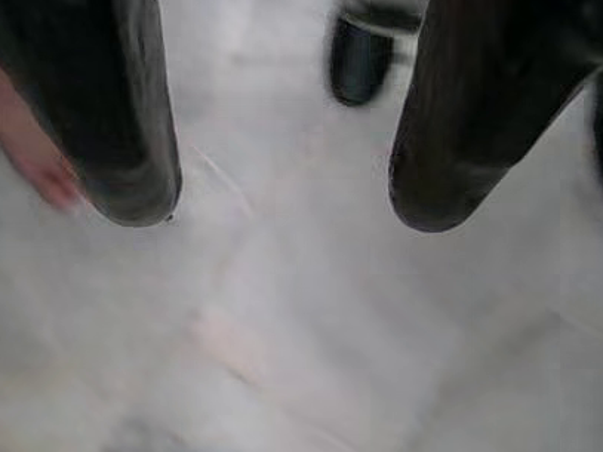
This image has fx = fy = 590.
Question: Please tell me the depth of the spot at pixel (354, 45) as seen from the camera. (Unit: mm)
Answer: Its depth is about 611mm.

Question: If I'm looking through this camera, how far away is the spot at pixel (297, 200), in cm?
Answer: It's roughly 63.1cm from the lens.

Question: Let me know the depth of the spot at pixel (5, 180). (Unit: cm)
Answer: Approximately 64.2cm.

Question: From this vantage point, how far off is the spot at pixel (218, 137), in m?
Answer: Somewhere near 0.633m.

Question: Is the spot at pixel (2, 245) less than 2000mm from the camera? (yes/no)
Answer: Yes

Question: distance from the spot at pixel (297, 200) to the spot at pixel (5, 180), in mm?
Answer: Straight line: 320mm.

